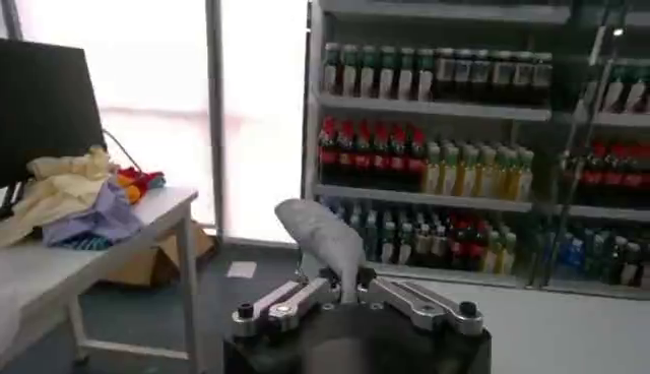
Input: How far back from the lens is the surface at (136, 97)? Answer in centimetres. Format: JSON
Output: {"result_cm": 200.5}
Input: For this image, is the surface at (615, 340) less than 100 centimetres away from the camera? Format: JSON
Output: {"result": true}
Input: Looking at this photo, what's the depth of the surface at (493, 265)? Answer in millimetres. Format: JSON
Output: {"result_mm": 1406}
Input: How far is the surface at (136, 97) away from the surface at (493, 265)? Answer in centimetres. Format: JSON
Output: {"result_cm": 213.0}
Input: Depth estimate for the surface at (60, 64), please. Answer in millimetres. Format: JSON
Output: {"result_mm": 877}
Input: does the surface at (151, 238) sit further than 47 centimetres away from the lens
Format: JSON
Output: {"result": true}
